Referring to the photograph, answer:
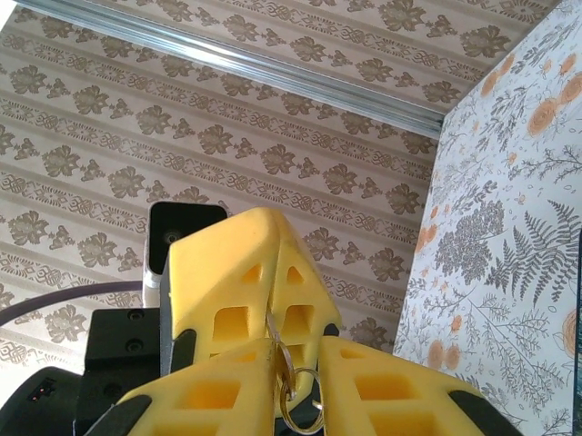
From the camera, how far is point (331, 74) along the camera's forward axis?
73.8cm

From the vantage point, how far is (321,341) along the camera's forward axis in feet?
0.285

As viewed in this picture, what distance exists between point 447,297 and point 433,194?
218 mm

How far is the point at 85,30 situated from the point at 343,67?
0.566m

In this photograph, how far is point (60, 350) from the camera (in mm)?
631

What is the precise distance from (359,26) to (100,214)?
588mm

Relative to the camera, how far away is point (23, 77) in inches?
28.72

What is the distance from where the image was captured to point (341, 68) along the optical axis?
71.0 cm

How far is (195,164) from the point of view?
721 mm

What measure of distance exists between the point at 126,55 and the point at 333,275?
64.0 cm

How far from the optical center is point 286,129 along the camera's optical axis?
752mm

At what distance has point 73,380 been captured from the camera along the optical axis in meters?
0.194

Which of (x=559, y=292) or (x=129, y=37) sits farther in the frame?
(x=129, y=37)

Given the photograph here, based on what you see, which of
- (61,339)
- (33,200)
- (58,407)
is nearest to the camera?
(58,407)

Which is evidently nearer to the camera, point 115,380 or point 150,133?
point 115,380

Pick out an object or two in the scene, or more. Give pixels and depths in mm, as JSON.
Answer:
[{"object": "key", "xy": [281, 348], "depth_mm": 95}]

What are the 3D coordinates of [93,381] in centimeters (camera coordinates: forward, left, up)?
(12.7, 7.3, -6.0)

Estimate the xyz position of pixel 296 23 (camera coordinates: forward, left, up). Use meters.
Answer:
(0.632, -0.004, 0.349)
